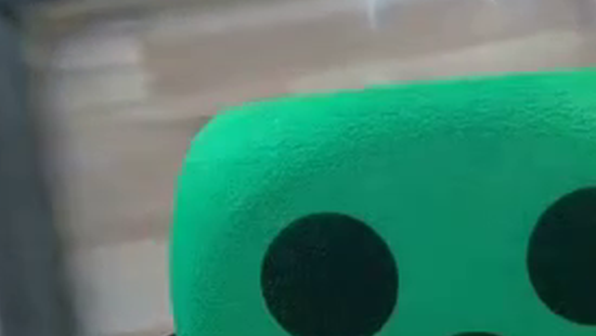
For the point at (170, 176) versus the point at (300, 308), closer to the camera is the point at (300, 308).
The picture puts the point at (369, 146) at a depth of 8.4 centimeters.
The distance between the lens and the point at (96, 189) is 29.4 centimeters.
The depth of the point at (389, 185) is 8.3 centimeters.
